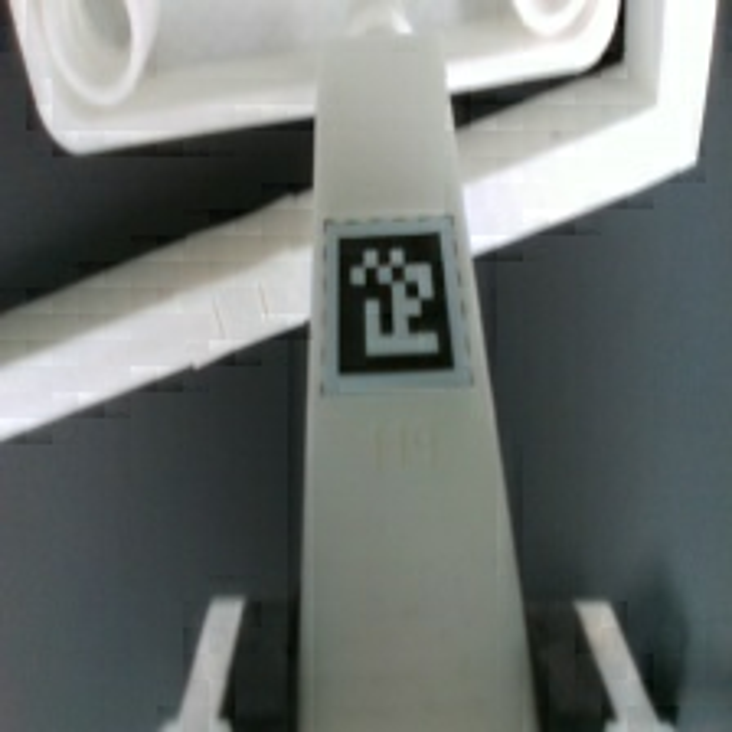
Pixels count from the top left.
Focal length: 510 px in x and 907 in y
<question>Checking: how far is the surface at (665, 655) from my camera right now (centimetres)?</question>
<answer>38</answer>
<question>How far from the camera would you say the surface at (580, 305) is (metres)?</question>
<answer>0.27</answer>
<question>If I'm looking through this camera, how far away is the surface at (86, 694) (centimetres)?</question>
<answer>35</answer>
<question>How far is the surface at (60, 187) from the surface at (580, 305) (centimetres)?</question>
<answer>25</answer>
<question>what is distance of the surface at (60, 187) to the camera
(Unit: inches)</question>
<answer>9</answer>
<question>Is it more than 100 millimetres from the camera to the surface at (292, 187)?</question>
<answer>yes</answer>
